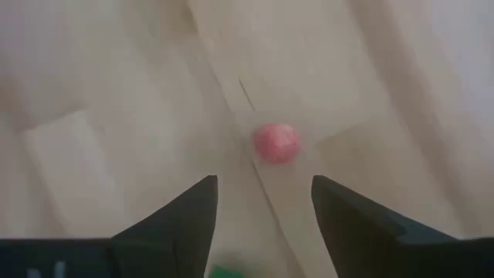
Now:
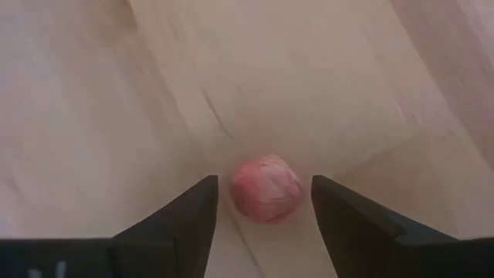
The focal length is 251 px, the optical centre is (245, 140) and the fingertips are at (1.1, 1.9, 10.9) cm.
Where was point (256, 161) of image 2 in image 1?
[271, 124]
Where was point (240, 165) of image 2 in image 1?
[259, 127]
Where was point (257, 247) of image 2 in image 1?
[267, 180]
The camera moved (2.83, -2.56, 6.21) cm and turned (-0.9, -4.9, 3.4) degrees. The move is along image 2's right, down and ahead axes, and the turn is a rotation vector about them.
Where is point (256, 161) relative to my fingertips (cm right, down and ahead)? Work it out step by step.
Match in image 1: (271, 124)
Lens distortion: small
With the camera's turn undone = (271, 124) rotated by (0.9, 4.9, -3.4) degrees = (292, 118)
Parallax in y = 118 - 161 = -43 px
Pixels from centre = 118 - 140 = -22 px
Depth = (focal length × move down - pixels from centre × move ahead) / parallax = (251 × (-2.56) - (-22) × 6.21) / (-43) = (-642.56 - (-136.62)) / (-43) = -505.94 / (-43) = 11.8 cm
Right of the camera = (x - centre x) × depth / focal length = (256 - 245) × 11.8 / 251 = 0.5 cm
Down from the camera = (y - centre y) × depth / focal length = (161 - 140) × 11.8 / 251 = 1.0 cm
Offset = (right, down, depth) - fingertips = (0.5, 1.0, 11.8) - (1.1, 1.9, 10.9) = (-0.6, -0.9, 0.9) cm
Is that point where the fingertips would close? maybe
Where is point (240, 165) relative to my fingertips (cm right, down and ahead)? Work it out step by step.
Match in image 1: (259, 127)
Lens distortion: small
With the camera's turn undone = (259, 127) rotated by (0.9, 4.9, -3.4) degrees = (280, 121)
Parallax in y = 121 - 165 = -44 px
Pixels from centre = 121 - 140 = -19 px
Depth = (focal length × move down - pixels from centre × move ahead) / parallax = (251 × (-2.56) - (-19) × 6.21) / (-44) = (-642.56 - (-117.99)) / (-44) = -524.57 / (-44) = 11.9 cm
Right of the camera = (x - centre x) × depth / focal length = (240 - 245) × 11.9 / 251 = -0.2 cm
Down from the camera = (y - centre y) × depth / focal length = (165 - 140) × 11.9 / 251 = 1.2 cm
Offset = (right, down, depth) - fingertips = (-0.2, 1.2, 11.9) - (1.1, 1.9, 10.9) = (-1.3, -0.7, 1.0) cm
Is that point where the fingertips would close? maybe
